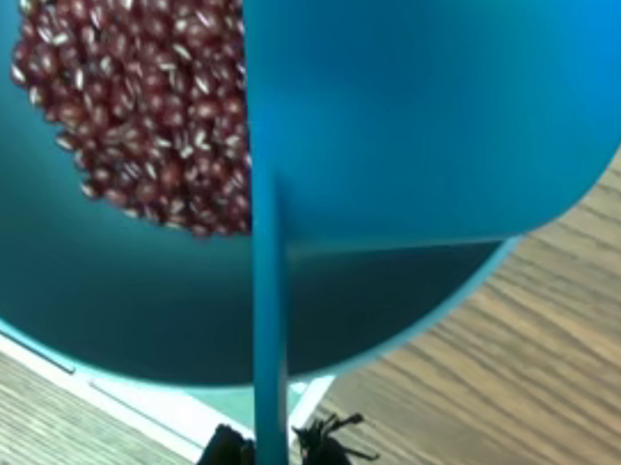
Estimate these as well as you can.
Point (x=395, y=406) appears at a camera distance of 27.8 centimetres.
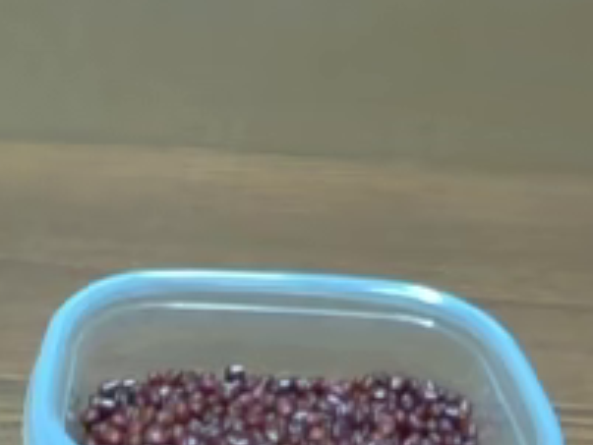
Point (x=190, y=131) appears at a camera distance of 62.2 centimetres.
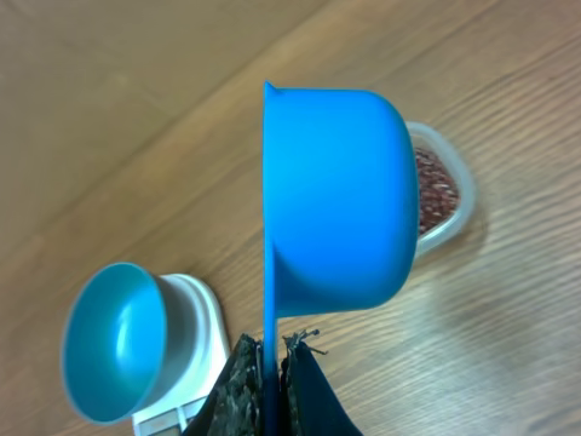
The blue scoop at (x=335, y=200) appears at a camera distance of 9.2 centimetres.
